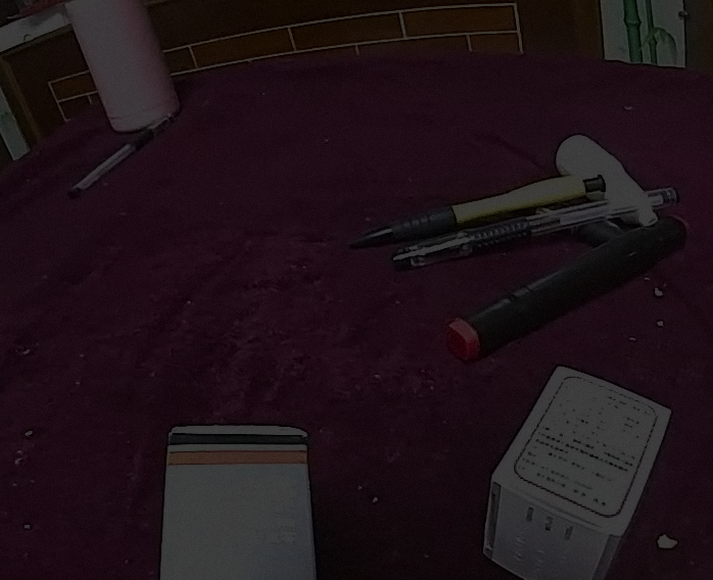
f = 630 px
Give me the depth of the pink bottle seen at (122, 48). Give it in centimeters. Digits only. 50.5
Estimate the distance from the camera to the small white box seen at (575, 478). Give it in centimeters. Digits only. 13.5
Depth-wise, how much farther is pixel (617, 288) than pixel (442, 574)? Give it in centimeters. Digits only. 10.0
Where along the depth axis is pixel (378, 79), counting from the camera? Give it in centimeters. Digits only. 53.5
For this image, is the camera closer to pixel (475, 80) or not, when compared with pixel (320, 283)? no
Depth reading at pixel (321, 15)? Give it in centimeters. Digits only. 106.4
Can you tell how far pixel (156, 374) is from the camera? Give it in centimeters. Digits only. 24.2
